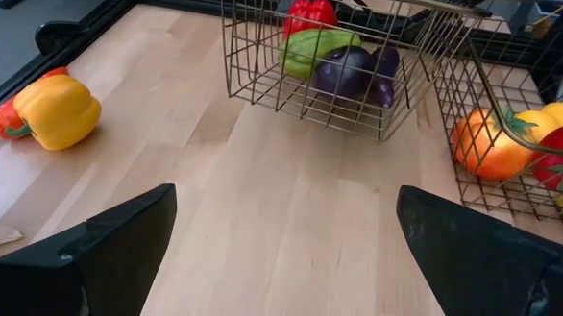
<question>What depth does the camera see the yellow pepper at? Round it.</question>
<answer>0.33m</answer>
